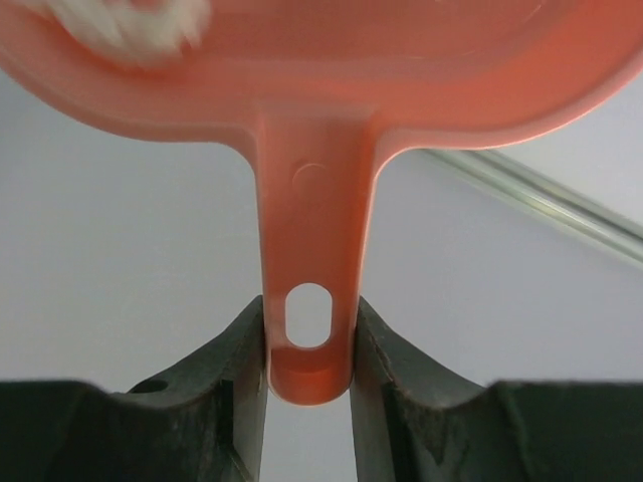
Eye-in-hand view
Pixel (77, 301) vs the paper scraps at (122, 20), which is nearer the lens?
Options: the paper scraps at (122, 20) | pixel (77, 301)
the paper scraps at (122, 20)
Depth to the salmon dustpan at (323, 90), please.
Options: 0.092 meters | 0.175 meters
0.092 meters
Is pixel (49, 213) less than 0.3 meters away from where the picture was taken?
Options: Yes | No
No
